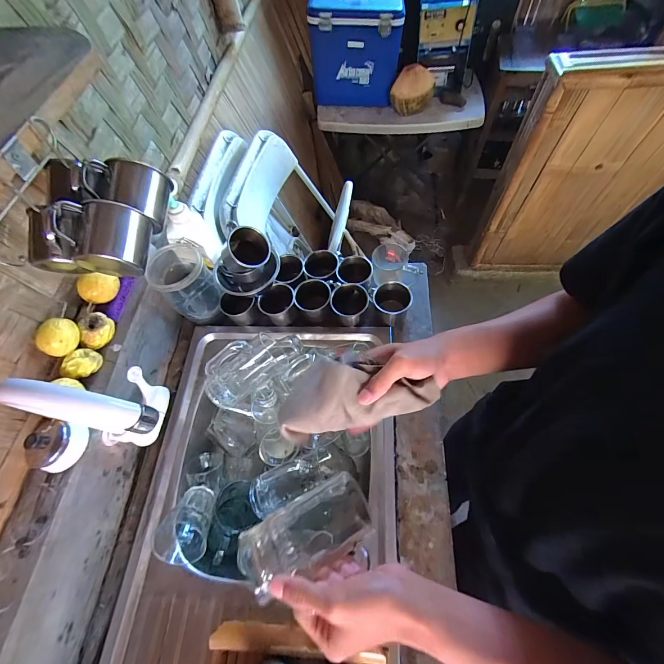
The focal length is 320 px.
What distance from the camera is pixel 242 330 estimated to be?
0.664 meters

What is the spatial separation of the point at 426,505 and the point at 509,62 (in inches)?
70.37

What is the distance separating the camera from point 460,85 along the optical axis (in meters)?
1.337

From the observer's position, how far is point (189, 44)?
886 mm

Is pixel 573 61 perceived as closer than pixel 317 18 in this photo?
Yes

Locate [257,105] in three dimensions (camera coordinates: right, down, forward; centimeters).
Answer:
(-27.8, -86.3, 120.9)

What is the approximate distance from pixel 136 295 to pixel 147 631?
0.504 metres

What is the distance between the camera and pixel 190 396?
62.3 cm

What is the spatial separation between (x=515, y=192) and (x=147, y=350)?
4.349 feet

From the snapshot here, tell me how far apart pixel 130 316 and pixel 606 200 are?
164.5cm

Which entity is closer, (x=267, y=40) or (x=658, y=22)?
(x=267, y=40)

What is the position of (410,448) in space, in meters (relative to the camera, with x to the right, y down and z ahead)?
(0.133, 0.194, 0.539)

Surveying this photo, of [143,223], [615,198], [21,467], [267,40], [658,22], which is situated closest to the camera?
[143,223]

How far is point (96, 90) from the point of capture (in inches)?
23.90

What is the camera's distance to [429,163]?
2041 millimetres

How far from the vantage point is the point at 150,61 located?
75.0 cm

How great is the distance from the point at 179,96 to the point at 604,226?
164.2 cm

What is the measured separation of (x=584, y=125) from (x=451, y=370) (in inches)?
43.94

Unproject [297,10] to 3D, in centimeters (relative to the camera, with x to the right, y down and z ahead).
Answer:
(-15.9, -150.9, 147.2)

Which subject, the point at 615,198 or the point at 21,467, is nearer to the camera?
the point at 21,467

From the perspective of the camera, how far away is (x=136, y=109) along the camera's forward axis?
0.702m

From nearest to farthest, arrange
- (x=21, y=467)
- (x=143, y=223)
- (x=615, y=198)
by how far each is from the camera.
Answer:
(x=143, y=223) → (x=21, y=467) → (x=615, y=198)

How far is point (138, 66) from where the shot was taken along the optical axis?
71.5 cm
